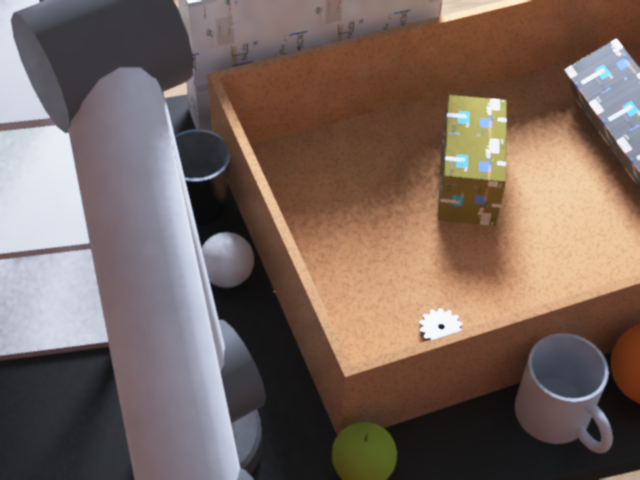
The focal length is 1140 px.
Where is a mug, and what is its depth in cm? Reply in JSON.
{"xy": [568, 378], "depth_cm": 111.5}
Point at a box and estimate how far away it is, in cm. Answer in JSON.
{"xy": [473, 160], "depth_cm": 120.2}
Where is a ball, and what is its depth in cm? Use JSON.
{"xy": [227, 259], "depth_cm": 114.7}
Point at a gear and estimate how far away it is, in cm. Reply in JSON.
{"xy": [438, 323], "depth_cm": 115.1}
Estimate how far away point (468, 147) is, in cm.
121.3
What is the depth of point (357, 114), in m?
1.339
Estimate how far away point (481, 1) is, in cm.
251.2
